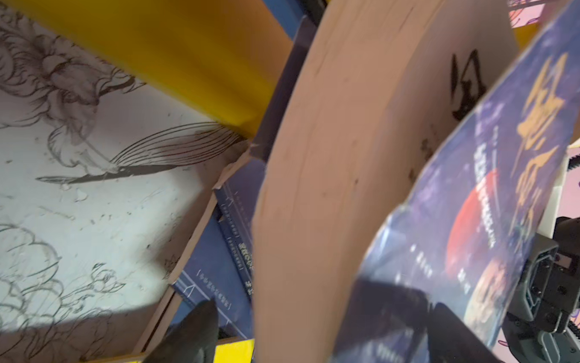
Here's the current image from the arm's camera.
Prompt: what depth is pixel (116, 209) at
Response: 218 millimetres.

Prompt: what depth is pixel (549, 124) at
Response: 95 millimetres.

Prompt: what depth is pixel (57, 169) at
Response: 189 millimetres.

Prompt: what depth is pixel (110, 225) at
Response: 214 millimetres.

Prompt: what depth is pixel (135, 111) at
Response: 235 millimetres.

Prompt: what depth is pixel (467, 297) at
Response: 111 millimetres.

Prompt: So how far away from us is pixel (114, 238) in this picture?
Response: 216 millimetres.

Prompt: Distance, pixel (114, 238) to pixel (549, 124)?
Response: 252 millimetres.

